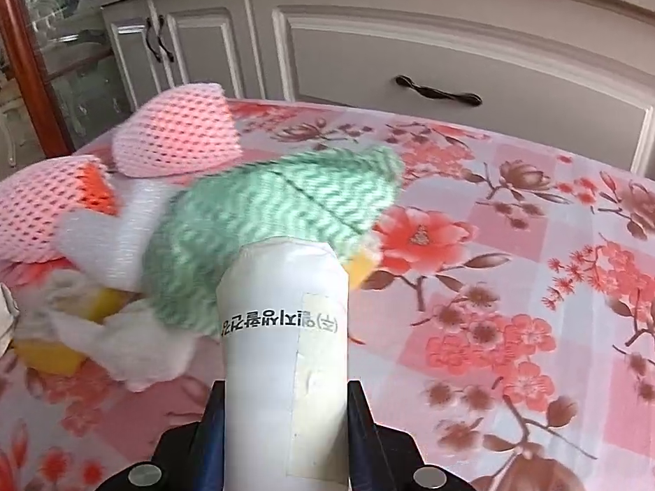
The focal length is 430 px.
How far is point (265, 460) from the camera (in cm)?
10.1
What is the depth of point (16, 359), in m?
0.242
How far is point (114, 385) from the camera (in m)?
0.219
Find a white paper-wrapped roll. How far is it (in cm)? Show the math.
Position in the image: (283, 332)
Endpoints: (226, 397), (346, 395)
Size in the image = √((346 - 226)² + (397 - 395)²) = 120 px
Physical size ≈ 3.1 cm
Distance from the camera = focal length · physical size / size in the image = 430 · 3.1 / 120 = 11.1 cm
